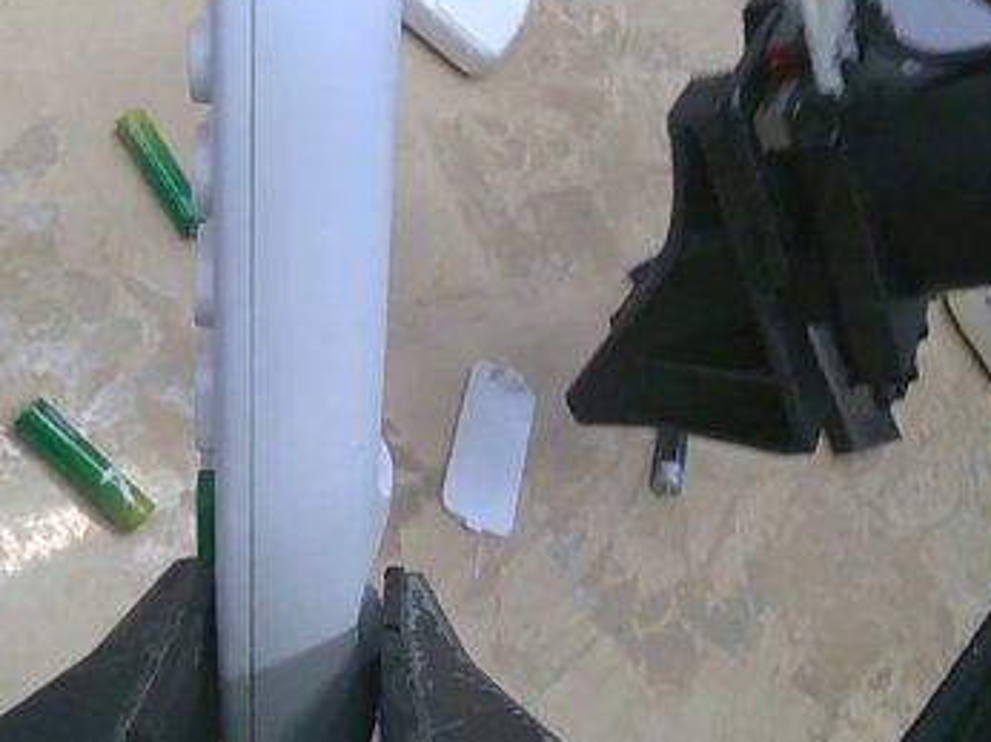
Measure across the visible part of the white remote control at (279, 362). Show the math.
True span: about 1.8 cm
Edges: (201, 359), (381, 366)
Apparent span = sqrt((381 - 201)^2 + (366 - 359)^2) = 180 px
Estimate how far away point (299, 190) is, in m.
0.102
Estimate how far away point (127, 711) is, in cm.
9.4
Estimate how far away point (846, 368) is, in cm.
28.7
